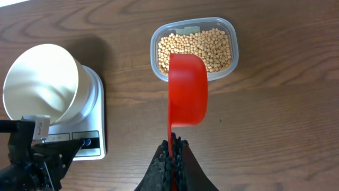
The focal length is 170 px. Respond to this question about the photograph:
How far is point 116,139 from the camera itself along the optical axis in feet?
1.267

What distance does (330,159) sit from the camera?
0.309m

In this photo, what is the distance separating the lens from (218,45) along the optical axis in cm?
32.9

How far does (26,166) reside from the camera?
268 mm

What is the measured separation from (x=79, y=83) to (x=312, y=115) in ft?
1.466

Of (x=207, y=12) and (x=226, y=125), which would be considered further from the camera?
(x=207, y=12)

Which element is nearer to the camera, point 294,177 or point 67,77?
point 294,177

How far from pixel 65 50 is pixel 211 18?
28.4 cm

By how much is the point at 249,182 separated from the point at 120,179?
26.4cm

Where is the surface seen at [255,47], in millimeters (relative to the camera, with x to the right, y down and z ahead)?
(190, -102, 370)

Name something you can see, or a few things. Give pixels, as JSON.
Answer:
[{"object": "red scoop", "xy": [186, 90]}, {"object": "clear tub", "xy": [231, 32]}]

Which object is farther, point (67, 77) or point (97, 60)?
point (97, 60)

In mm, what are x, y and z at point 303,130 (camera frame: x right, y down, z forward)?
(260, 69, 325)

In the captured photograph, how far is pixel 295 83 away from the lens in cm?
34.4

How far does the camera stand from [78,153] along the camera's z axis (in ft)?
1.250

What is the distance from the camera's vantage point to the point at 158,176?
6.6 centimetres

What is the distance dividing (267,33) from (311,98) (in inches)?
6.21

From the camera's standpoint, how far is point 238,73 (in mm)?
366
